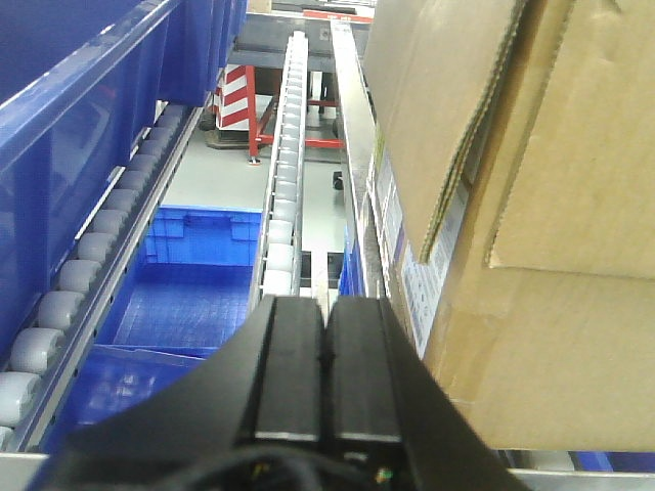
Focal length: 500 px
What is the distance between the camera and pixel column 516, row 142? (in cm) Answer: The depth is 17.4 cm.
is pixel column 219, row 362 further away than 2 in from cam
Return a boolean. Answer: true
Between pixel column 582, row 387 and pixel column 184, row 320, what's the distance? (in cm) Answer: About 93.3 cm apart.
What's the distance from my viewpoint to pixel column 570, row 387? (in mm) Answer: The camera is 241 mm from pixel column 570, row 387.
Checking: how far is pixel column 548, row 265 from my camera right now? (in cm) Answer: It's 19.0 cm away.
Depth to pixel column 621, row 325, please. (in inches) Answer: That's 8.7 in.
